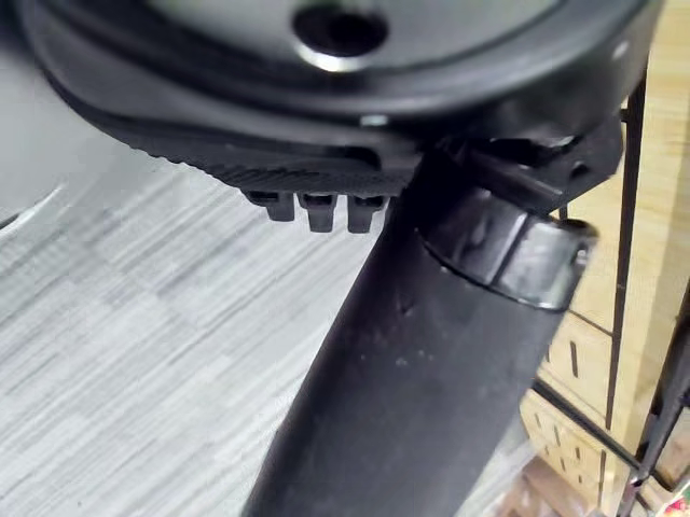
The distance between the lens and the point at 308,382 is 0.07 m.
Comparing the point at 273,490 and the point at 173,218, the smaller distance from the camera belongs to the point at 273,490.
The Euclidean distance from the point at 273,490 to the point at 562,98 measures 0.09 m.
